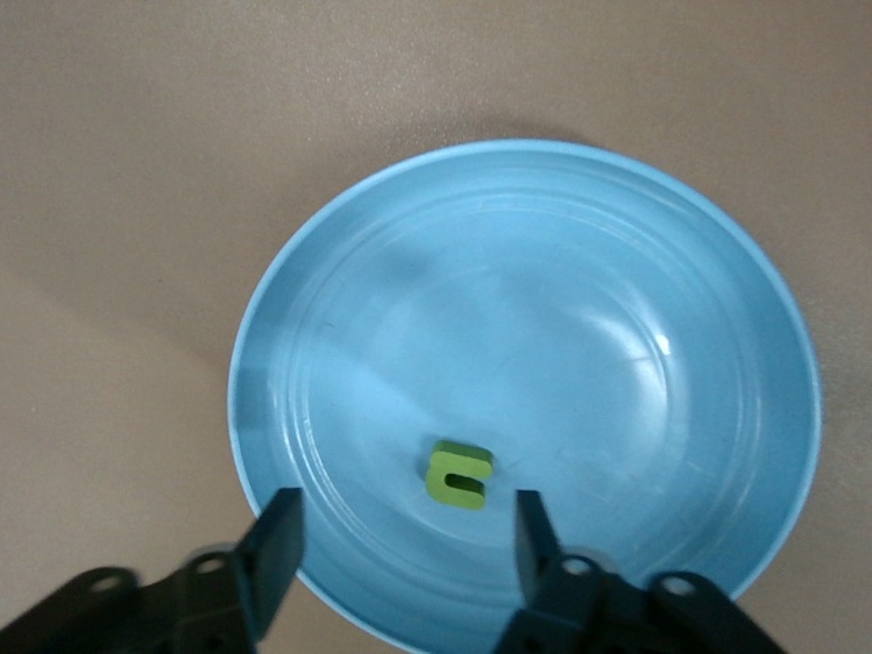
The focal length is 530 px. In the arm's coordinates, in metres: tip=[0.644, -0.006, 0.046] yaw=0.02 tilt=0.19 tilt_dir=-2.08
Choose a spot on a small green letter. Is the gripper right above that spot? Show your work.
Small green letter: at (459, 474)
Going straight down, the gripper lands at: (423, 467)
Error right in the picture ≈ 0.014 m
Error up in the picture ≈ -0.002 m
Picture right, in the arm's axes = (cos(yaw), sin(yaw)) = (cos(0.02), sin(0.02)) = (1.000, 0.020)
Picture up, in the arm's axes = (-sin(yaw), cos(yaw)) = (-0.020, 1.000)
Move = error right × picture right + error up × picture up = 0.014 × (1.000, 0.020) + (-0.002) × (-0.020, 1.000) = (0.014, -0.002) m
Goal = tip + move = (0.644, -0.006) + (0.014, -0.002) = (0.658, -0.008) m
Length of the move = √(0.014² + (-0.002)²) = 0.014 m
Lined up (within 0.02 m)? 0.014 < 0.02, so yes
